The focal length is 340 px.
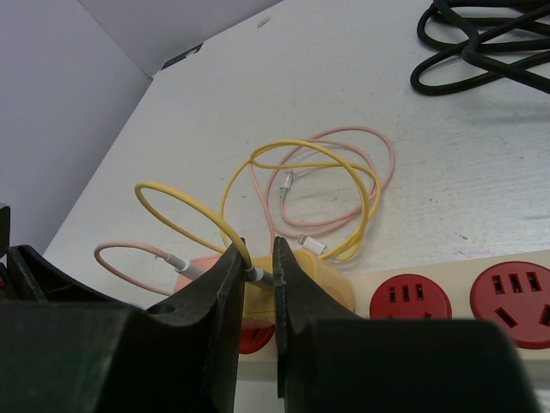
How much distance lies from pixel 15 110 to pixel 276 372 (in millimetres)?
574

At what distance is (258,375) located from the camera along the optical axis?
8.01 inches

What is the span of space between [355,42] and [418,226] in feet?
0.91

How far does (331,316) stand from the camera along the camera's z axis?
0.112 ft

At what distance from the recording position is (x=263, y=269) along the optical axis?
140mm

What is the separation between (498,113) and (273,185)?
0.19 m

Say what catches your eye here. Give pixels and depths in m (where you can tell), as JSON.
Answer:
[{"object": "pink plug", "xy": [201, 263]}, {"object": "yellow plug", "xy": [326, 279], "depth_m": 0.155}]

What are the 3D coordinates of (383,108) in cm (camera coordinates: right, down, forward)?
(10.1, -9.5, 31.1)

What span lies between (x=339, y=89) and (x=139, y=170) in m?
0.30

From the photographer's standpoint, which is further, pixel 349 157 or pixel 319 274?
pixel 349 157

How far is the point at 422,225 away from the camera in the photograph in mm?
225

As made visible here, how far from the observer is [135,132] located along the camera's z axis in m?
0.58

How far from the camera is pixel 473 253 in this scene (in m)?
0.20

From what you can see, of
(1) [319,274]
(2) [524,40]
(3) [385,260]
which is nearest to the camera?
(1) [319,274]

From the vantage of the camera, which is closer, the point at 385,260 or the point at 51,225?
the point at 385,260

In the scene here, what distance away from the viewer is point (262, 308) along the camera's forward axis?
151mm

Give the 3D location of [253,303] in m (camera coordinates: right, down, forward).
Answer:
(-0.010, 0.042, 0.153)

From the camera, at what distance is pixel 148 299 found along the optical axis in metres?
0.30
